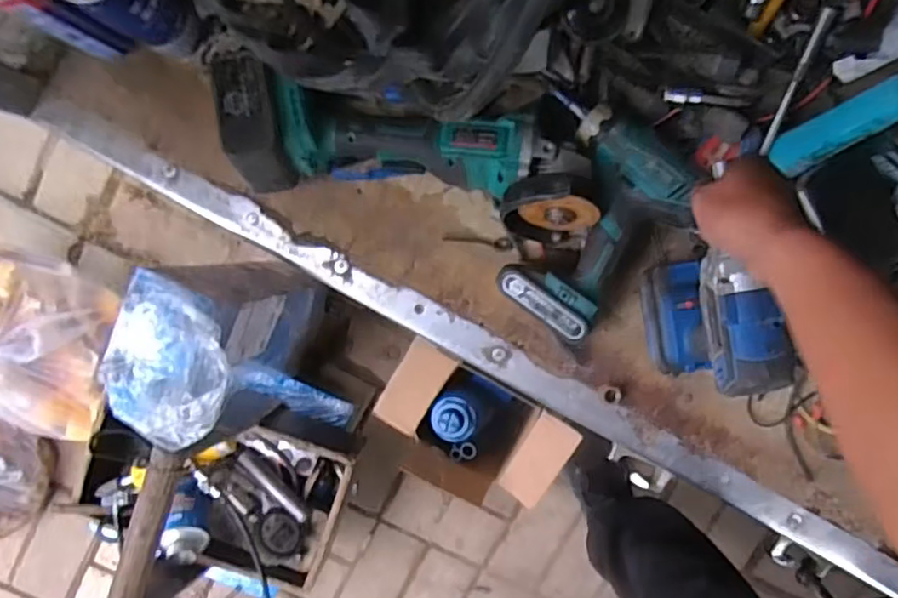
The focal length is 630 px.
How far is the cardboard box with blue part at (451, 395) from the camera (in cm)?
83.8
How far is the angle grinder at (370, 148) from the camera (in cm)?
59.8
